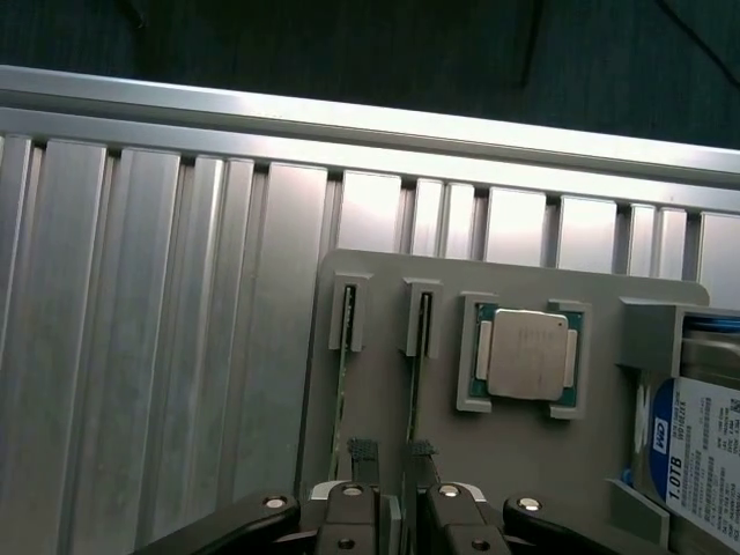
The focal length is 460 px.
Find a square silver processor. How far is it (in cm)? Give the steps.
Location: (530, 340)
Endpoints: (524, 398), (532, 311)
Span in pixels = √((532 - 524)² + (398 - 311)²) = 87 px
Real span ≈ 4.2 cm
Distance from the camera = focal length × real span / span in pixels = 460 × 4.2 / 87 = 22.2 cm
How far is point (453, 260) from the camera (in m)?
0.238
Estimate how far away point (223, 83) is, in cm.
109.9
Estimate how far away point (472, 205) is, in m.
0.248
